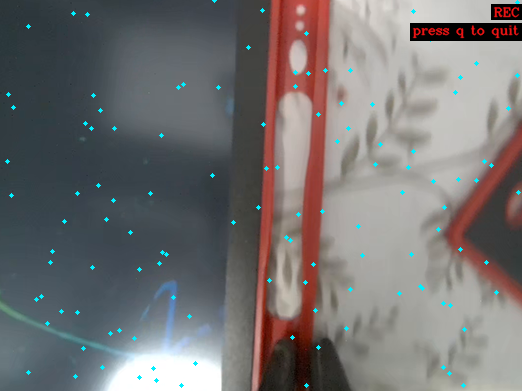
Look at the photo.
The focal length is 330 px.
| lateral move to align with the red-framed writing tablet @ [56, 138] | 7.0 centimetres to the left |
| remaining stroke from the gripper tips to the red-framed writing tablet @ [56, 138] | 2.2 centimetres |
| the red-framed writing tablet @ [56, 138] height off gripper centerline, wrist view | 5.5 centimetres up |
